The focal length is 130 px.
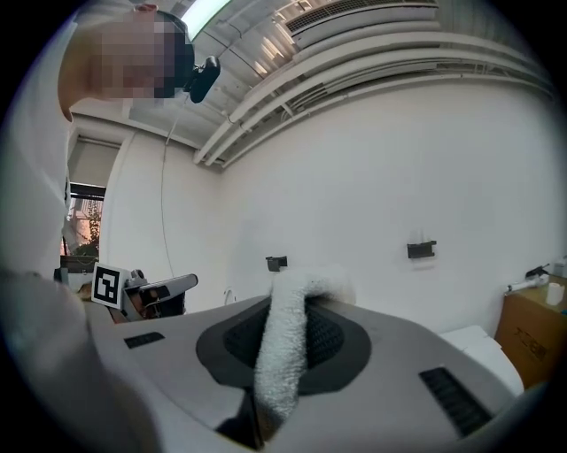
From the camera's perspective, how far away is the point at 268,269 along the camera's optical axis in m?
1.32

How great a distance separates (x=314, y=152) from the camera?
1225 millimetres

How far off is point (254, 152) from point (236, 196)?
0.71m

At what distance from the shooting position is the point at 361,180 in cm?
96.9

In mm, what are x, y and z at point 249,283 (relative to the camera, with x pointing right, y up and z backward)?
(-467, -710, -1634)

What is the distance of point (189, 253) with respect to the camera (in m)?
1.65

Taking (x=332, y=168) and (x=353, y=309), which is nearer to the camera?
(x=353, y=309)

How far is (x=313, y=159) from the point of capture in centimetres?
123.4

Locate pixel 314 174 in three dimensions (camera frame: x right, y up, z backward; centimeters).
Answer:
(28.0, 53.1, -121.6)

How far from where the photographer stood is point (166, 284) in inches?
6.73

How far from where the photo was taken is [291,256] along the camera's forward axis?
1.30m

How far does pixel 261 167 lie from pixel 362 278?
1.68 m

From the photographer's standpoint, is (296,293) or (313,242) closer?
(296,293)

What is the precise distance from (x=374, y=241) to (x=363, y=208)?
0.877ft

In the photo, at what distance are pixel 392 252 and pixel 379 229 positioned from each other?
0.19 metres

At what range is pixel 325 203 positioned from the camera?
3.723 ft

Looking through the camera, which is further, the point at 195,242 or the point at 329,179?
the point at 195,242
